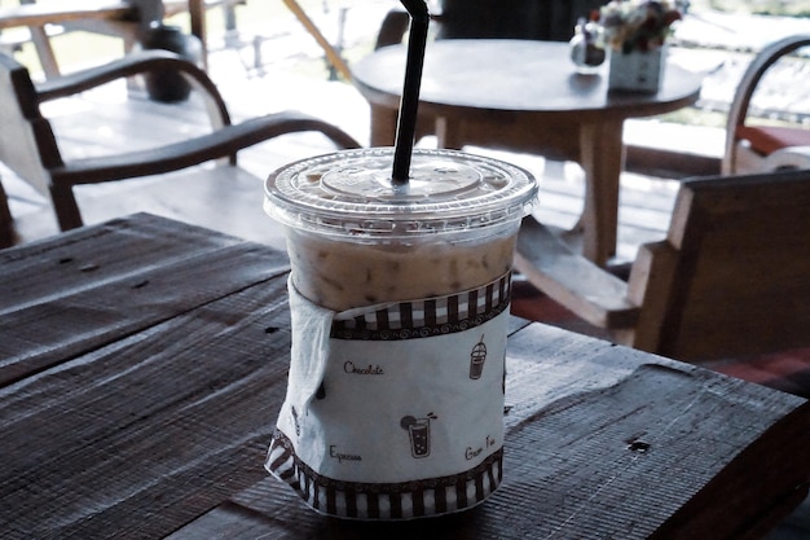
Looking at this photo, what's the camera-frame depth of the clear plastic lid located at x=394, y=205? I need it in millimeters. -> 546 millimeters
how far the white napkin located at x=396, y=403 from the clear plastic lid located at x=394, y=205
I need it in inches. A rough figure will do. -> 3 inches
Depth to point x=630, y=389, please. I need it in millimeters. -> 646 millimeters
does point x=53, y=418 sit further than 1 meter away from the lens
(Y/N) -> N
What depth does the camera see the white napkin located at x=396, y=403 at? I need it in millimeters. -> 558 millimeters
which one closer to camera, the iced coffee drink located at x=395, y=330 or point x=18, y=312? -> The iced coffee drink located at x=395, y=330
